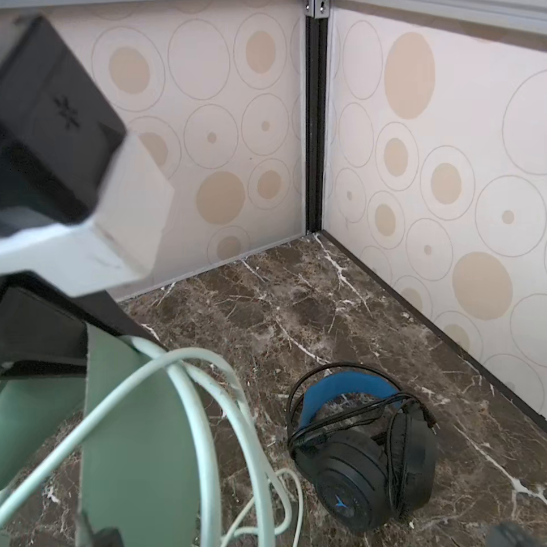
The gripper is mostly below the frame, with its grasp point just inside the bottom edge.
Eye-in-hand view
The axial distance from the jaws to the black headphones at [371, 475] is 22 centimetres.
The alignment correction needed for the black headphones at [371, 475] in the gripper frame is 7 centimetres to the right and 21 centimetres down.
